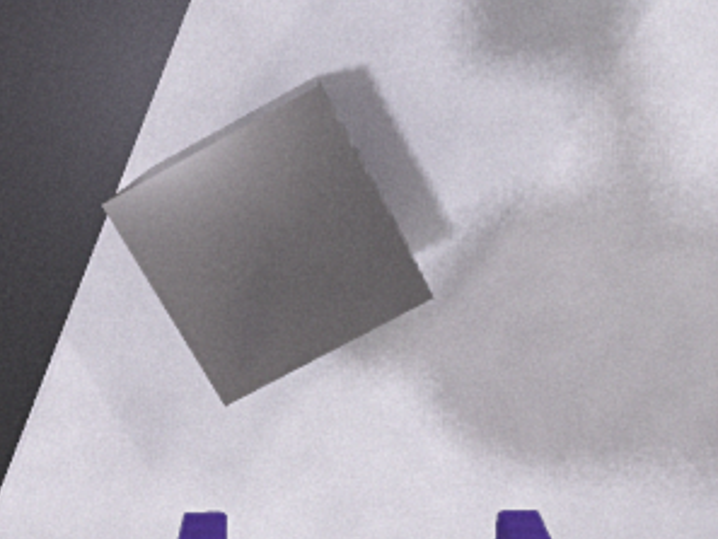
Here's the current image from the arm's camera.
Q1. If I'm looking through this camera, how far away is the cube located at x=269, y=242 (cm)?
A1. 15.7 cm

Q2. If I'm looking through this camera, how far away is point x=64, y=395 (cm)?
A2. 21.6 cm

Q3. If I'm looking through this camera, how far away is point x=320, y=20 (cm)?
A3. 19.2 cm

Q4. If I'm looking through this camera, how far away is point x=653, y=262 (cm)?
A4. 21.5 cm

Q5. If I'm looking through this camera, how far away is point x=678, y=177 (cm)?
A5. 20.9 cm

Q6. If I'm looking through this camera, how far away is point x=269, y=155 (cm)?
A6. 15.2 cm

